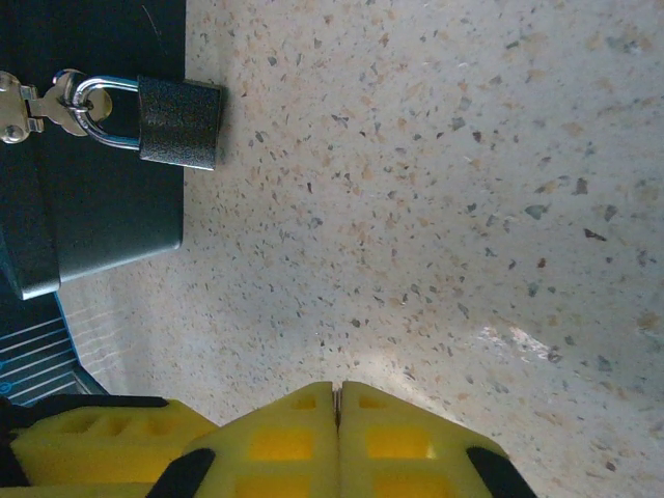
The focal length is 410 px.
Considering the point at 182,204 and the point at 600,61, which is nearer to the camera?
the point at 600,61

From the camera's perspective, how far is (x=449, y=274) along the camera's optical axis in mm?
107

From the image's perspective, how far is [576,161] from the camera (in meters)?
0.080

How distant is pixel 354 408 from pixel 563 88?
7.3 centimetres

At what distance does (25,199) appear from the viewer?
14.9 cm

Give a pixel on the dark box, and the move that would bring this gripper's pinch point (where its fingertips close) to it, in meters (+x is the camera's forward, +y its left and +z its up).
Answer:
(93, 197), offset (0.075, 0.101, 0.058)

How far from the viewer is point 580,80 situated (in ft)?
0.247

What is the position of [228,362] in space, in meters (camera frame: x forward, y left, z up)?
(0.222, 0.057, -0.060)

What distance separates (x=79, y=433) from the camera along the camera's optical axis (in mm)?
115

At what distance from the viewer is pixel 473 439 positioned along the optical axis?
65 millimetres

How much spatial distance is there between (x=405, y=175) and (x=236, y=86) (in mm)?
79

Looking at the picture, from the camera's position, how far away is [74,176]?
15.8cm

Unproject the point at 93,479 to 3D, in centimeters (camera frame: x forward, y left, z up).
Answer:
(10.5, 6.3, -5.9)

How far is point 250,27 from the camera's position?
0.134 m

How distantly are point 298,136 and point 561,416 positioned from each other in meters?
0.108

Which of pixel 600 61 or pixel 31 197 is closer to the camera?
pixel 600 61

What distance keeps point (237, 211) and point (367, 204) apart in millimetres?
72

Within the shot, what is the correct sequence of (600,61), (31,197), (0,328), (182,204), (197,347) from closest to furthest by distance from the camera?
(600,61) < (31,197) < (182,204) < (197,347) < (0,328)

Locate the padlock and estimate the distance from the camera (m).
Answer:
[178, 122], 0.147 m
